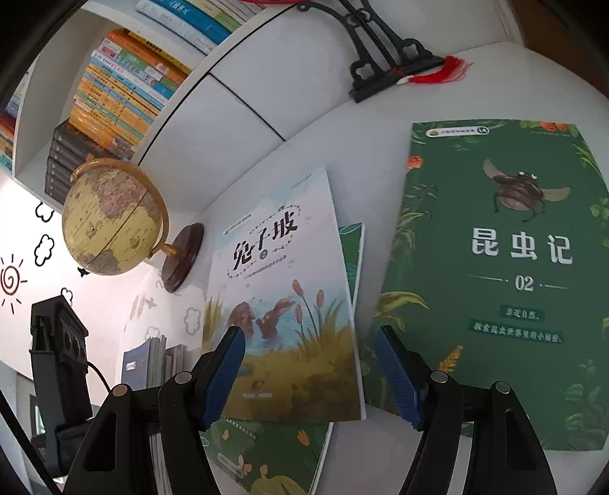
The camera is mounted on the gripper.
Operator: Quick check: how far is the light green book at pixel (274, 449) from pixel (352, 91)?
Robot: 403 mm
Operator: Check whether pixel (206, 221) lies at a greater depth than the light green book at pixel (274, 449). Reply YES or NO.
Robot: YES
Operator: If I'm looking through this camera, how far away is pixel (390, 90)?
Robot: 223 mm
Operator: Along the viewing direction, how far away is pixel (238, 201)?
Robot: 329 mm
Operator: How far does pixel (130, 316) lie from the point of view of this shot?
Robot: 564 mm
